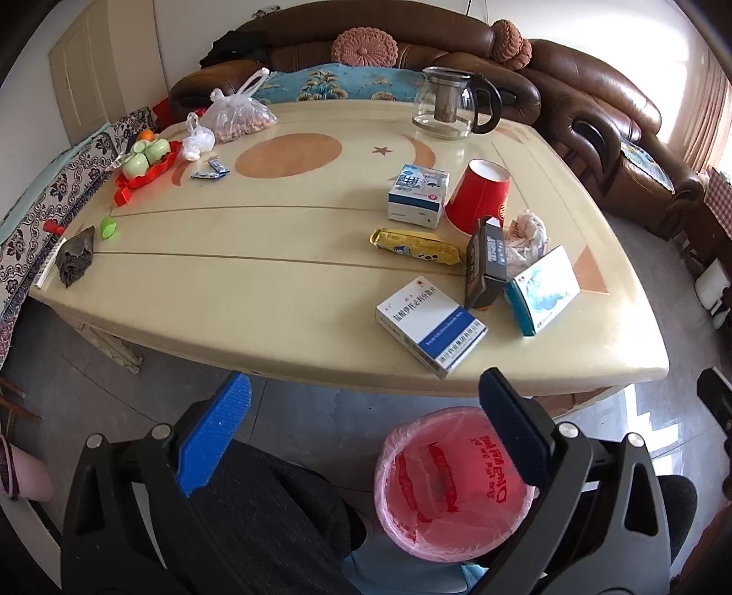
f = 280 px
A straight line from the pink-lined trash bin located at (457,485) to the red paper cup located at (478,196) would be 589mm long.
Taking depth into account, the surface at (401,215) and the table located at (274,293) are 176mm apart.
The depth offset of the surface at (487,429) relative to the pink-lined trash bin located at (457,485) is -100mm.
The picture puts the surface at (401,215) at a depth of 335mm.
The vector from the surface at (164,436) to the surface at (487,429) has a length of 471mm.
